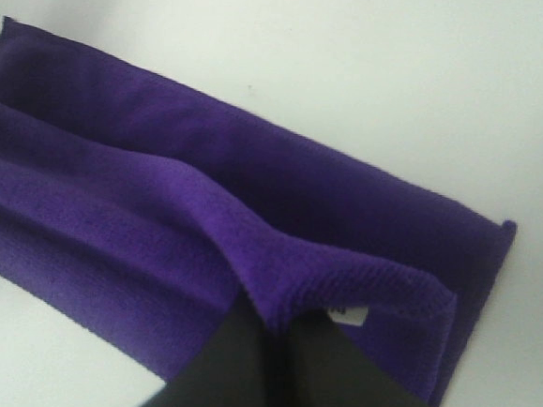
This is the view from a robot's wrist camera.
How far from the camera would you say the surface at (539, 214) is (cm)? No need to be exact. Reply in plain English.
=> Looking through the camera, the surface at (539, 214) is about 20 centimetres away.
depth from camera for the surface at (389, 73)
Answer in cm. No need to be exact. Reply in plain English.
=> The surface at (389, 73) is at a depth of 23 centimetres.
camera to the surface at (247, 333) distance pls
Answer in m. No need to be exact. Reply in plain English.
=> The camera sees the surface at (247, 333) at a depth of 0.09 metres.
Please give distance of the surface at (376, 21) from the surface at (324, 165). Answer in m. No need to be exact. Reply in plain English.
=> The Euclidean distance from the surface at (376, 21) to the surface at (324, 165) measures 0.08 metres.
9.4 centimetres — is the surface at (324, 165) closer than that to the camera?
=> no
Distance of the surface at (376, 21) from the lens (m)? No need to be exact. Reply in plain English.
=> The surface at (376, 21) lies at roughly 0.23 metres from the camera.
